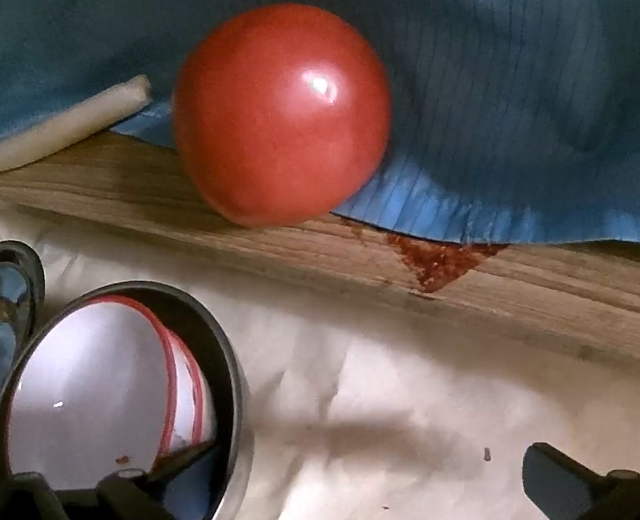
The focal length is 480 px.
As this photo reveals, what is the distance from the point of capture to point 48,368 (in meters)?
0.141

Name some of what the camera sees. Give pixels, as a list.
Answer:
- steel bowl (231, 393)
- white bowl (94, 382)

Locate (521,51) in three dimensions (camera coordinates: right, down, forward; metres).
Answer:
(0.062, -0.070, 0.131)

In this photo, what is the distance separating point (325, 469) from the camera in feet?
0.517

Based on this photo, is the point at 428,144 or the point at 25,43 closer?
the point at 428,144

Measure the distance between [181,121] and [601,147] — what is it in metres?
0.136

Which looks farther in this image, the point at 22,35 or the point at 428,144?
the point at 22,35

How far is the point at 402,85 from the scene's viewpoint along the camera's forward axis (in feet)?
0.506

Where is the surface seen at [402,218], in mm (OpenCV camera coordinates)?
(25, -13, 141)

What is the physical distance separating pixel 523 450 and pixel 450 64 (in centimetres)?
13.8

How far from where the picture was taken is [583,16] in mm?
114

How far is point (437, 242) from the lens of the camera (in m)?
0.135

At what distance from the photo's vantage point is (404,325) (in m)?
0.182

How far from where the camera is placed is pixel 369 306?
0.190 m

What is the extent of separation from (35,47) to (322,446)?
0.262 metres

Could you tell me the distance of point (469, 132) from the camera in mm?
154

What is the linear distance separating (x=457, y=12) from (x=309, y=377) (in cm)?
14.3
